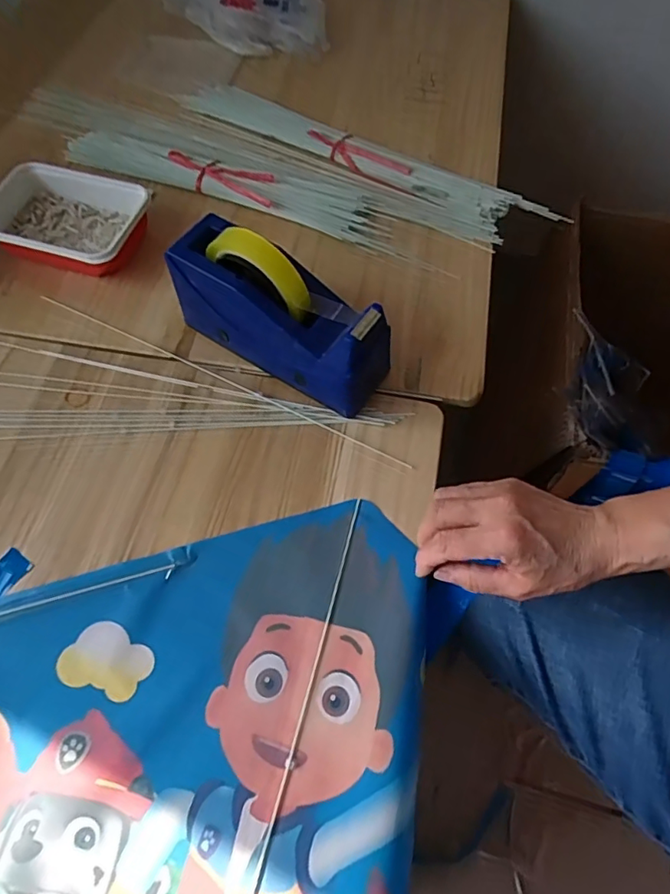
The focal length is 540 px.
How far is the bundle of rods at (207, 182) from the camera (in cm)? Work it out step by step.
Edge pixels: (75, 138), (369, 222)
Actual size ≈ 36.0 cm
Apparent size = √((369 − 75)² + (222 − 138)²) = 306 px
Distance from the camera = focal length × actual size ÷ apparent size = 540 × 36.0 ÷ 306 = 63.5 cm
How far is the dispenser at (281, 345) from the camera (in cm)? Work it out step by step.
Edge pixels: (166, 251), (388, 375)
Actual size ≈ 22.6 cm
Apparent size = √((388 − 166)² + (375 − 251)²) = 254 px
Distance from the camera = focal length × actual size ÷ apparent size = 540 × 22.6 ÷ 254 = 48.0 cm
